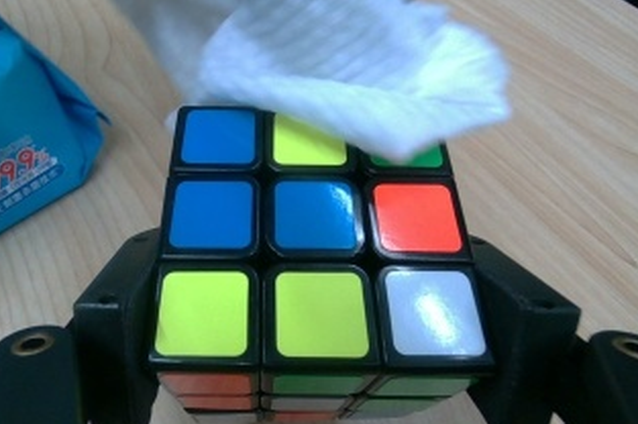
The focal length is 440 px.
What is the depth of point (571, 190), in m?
0.209
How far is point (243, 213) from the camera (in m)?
0.074
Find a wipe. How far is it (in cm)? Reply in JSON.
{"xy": [365, 64], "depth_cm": 8.0}
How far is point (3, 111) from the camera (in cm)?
14.5
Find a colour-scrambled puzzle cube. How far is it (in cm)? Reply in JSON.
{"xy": [321, 327], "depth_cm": 6.3}
